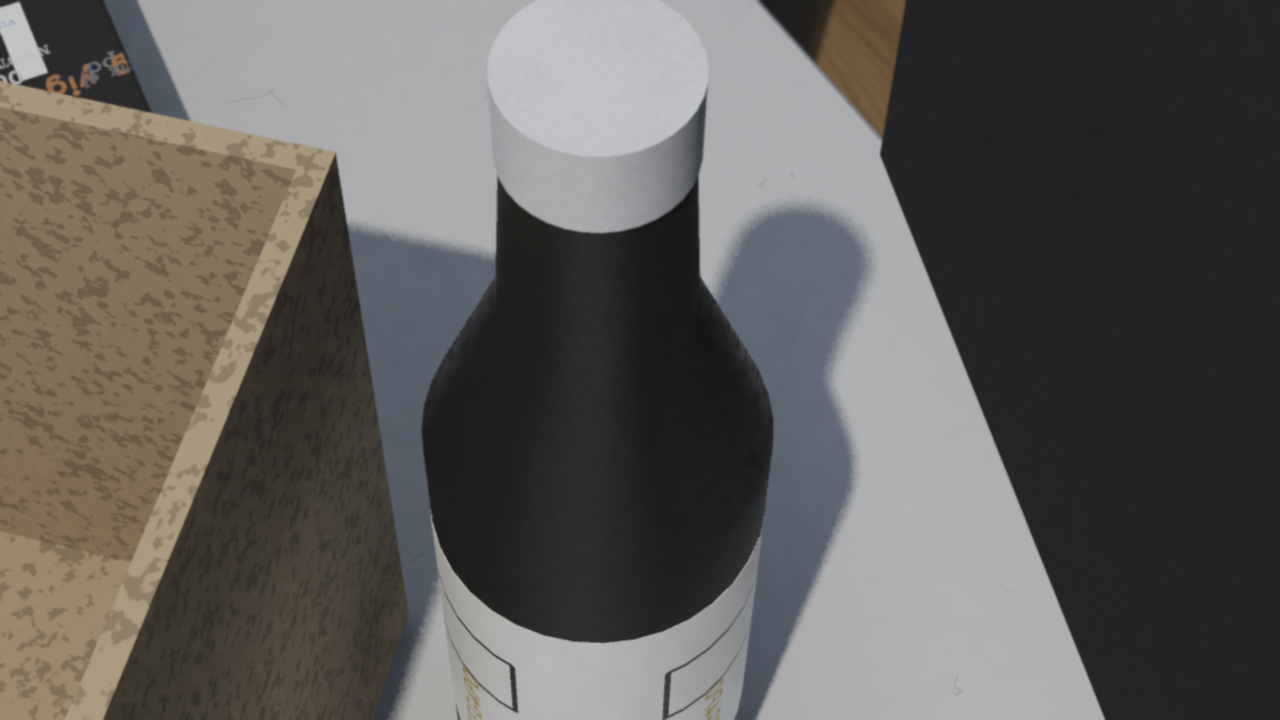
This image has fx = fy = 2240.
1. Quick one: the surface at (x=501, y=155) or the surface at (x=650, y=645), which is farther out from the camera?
the surface at (x=650, y=645)
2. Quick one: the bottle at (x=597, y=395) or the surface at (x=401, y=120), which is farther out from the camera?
the surface at (x=401, y=120)
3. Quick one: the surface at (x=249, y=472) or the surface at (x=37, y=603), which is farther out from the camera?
the surface at (x=37, y=603)
